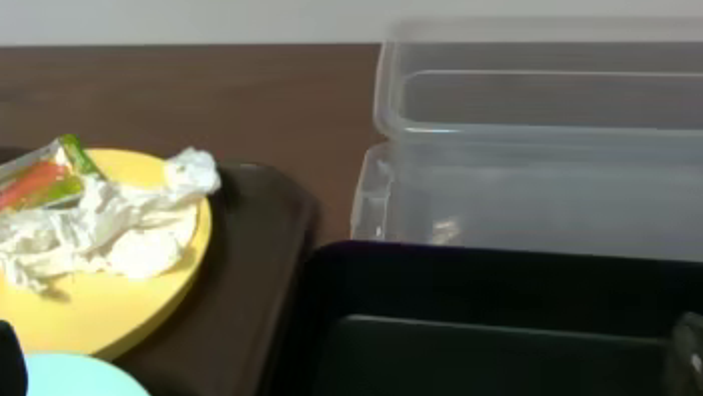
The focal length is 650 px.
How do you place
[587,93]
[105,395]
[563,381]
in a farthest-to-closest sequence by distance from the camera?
[587,93], [563,381], [105,395]

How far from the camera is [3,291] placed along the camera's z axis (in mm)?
340

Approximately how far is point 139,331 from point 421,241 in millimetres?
152

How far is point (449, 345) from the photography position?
0.313 meters

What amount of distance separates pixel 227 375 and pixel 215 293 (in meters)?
0.054

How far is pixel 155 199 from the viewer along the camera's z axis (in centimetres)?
36.2

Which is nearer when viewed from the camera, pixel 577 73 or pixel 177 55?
pixel 577 73

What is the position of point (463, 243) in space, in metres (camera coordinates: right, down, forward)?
(0.061, 0.024, 0.364)

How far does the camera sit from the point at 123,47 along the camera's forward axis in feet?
2.018

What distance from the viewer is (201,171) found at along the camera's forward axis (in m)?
0.375

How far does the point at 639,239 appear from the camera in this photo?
1.207ft

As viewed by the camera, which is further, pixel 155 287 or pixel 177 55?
pixel 177 55

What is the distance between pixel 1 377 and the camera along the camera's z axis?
0.301ft

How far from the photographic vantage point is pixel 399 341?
0.314 metres

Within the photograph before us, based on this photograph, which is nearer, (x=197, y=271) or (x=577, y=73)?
(x=197, y=271)

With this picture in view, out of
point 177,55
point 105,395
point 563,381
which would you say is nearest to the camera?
point 105,395

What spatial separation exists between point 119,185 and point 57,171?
49 mm

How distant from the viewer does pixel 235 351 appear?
1.021 ft

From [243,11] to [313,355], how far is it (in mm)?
388

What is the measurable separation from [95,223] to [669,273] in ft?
0.944

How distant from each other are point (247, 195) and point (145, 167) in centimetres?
6.6

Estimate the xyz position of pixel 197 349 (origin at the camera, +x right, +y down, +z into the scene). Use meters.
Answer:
(-0.073, 0.071, 0.313)

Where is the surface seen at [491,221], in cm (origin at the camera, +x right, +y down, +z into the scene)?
(7.8, 1.2, 37.2)
